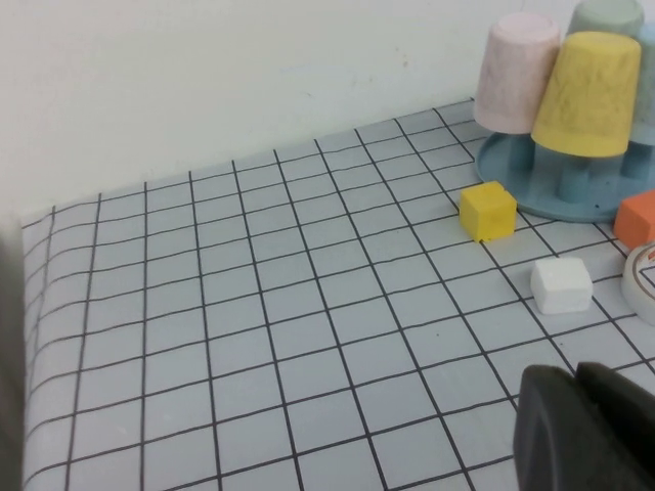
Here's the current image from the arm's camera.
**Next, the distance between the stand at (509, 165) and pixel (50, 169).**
47.1 centimetres

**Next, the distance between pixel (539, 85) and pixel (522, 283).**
17.1 centimetres

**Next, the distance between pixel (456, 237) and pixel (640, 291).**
15.4 centimetres

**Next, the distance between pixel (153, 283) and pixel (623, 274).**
38.6 centimetres

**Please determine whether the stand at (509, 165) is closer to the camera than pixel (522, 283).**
No

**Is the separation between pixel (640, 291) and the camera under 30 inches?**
Yes

